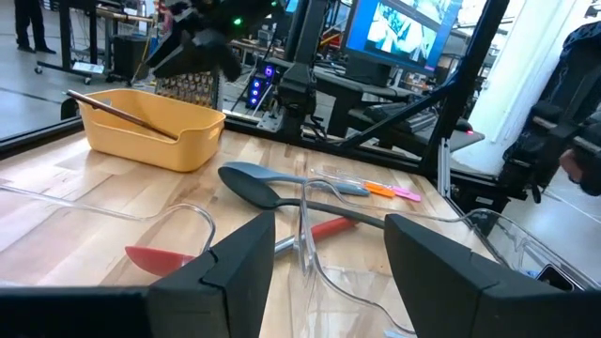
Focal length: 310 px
Out of point (102, 164) and point (430, 118), the one further from the camera is point (430, 118).
Relative to the camera, point (487, 41) sits at a depth of 65.7 centimeters.
The camera is separated from point (51, 22) by 350.6 centimeters.
Behind point (21, 264), at a greater camera distance, sits point (97, 49), by 327.4 centimeters.
